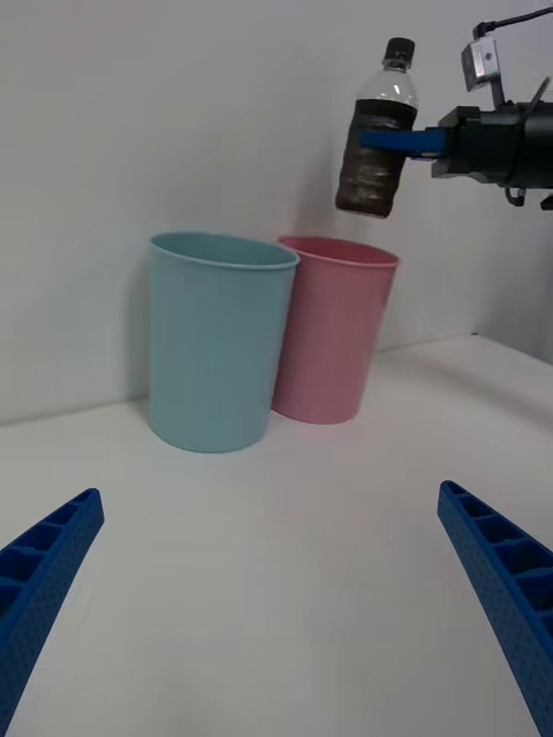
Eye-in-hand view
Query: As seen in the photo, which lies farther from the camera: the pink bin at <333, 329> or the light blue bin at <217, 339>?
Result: The pink bin.
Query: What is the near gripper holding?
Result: Nothing, its fingers are empty
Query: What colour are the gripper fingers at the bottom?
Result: Dark blue
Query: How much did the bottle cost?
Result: Can't tell from the photo
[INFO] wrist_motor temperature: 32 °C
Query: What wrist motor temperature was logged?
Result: The logged wrist motor temperature was 32 °C.
